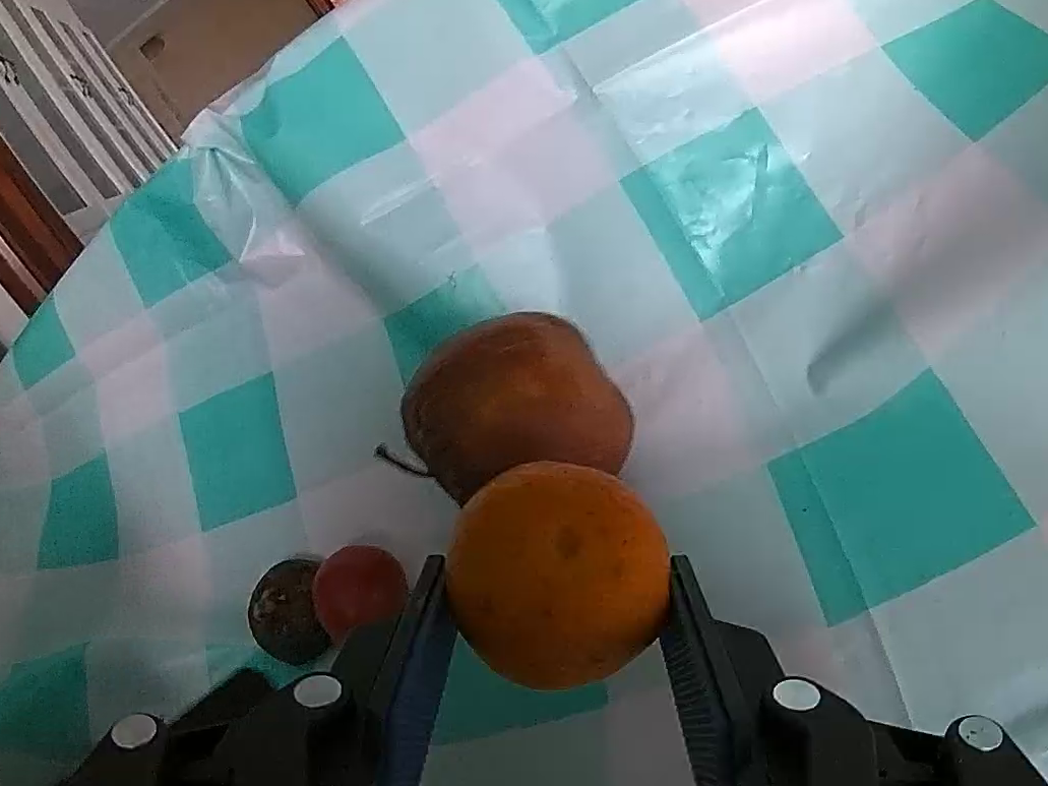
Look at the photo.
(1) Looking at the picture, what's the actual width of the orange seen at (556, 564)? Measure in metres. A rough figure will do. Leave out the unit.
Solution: 0.04
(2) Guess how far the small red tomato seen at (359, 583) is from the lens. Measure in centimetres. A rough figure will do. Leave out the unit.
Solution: 19
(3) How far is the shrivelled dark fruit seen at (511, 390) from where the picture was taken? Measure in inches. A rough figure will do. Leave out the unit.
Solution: 6
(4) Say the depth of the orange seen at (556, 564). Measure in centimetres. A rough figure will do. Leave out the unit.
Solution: 10
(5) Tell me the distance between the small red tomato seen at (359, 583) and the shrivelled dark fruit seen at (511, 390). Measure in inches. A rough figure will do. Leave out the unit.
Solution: 3
